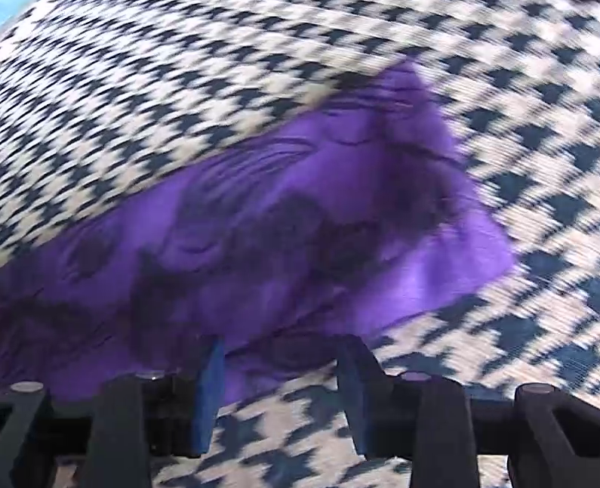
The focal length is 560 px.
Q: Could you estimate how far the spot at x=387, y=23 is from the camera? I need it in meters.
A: I'd estimate 0.263 meters.
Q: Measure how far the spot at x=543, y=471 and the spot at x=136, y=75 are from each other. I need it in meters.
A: About 0.302 meters, straight-line.
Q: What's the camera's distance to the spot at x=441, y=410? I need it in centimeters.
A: Approximately 8.4 centimeters.
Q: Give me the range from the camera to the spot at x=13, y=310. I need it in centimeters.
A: Looks like 23.6 centimeters.
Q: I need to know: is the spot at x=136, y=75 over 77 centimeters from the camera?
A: nope
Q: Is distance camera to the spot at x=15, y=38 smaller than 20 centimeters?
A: nope
